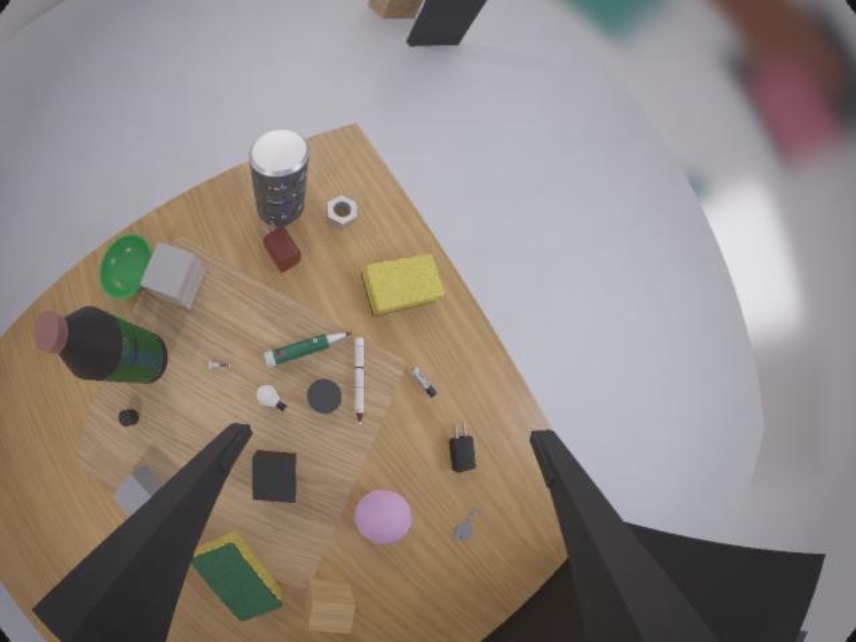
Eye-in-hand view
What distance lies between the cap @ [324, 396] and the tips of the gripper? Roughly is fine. 29cm
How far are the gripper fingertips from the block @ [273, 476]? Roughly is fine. 27cm
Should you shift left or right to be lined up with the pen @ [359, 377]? left
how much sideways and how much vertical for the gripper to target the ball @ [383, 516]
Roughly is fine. left by 3cm, down by 24cm
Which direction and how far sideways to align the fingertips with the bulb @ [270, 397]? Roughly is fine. left by 16cm
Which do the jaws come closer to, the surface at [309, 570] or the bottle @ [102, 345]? the bottle @ [102, 345]
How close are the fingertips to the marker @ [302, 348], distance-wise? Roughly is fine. 29cm
